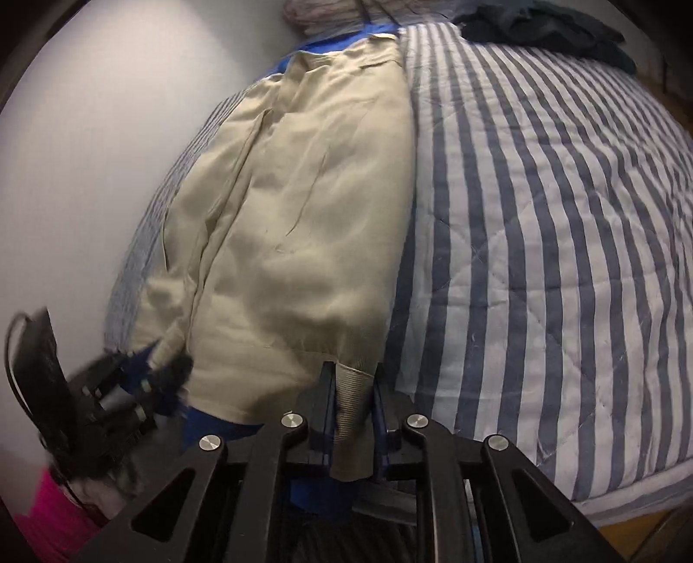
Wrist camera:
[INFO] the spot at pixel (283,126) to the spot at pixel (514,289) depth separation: 13.3 centimeters
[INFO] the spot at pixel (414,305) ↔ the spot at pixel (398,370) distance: 3.7 centimeters
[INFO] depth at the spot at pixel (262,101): 30.0 centimeters
